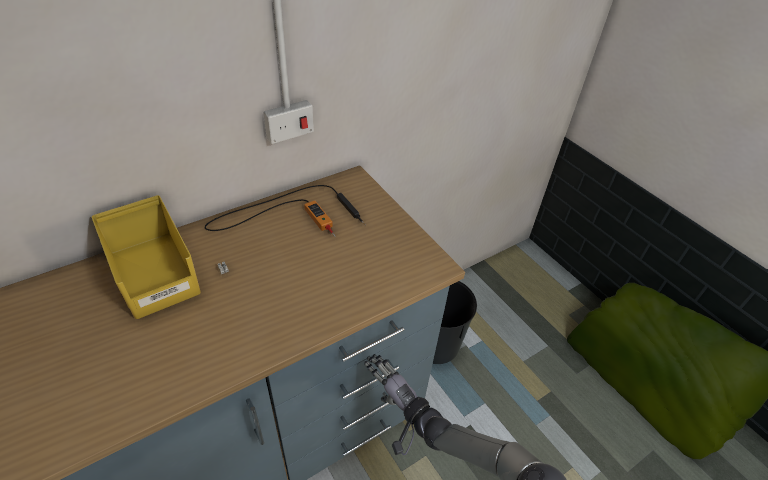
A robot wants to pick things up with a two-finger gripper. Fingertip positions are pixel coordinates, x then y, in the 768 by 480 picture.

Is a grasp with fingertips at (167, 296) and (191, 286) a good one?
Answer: No

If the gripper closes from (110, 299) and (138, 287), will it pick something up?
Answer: Yes

